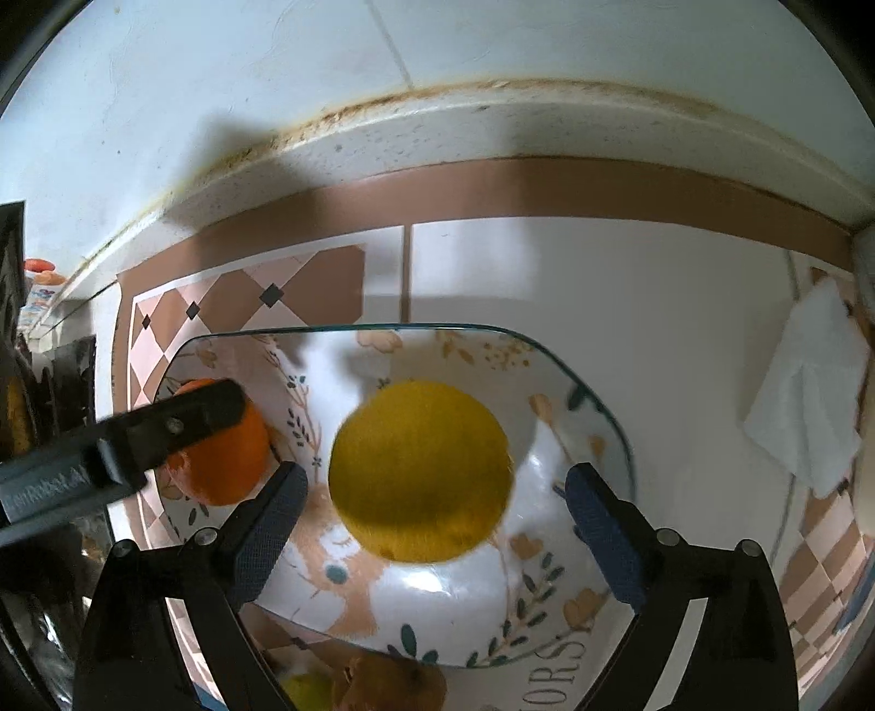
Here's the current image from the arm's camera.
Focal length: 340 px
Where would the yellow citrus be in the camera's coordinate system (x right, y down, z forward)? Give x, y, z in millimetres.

(-4, 26, 86)

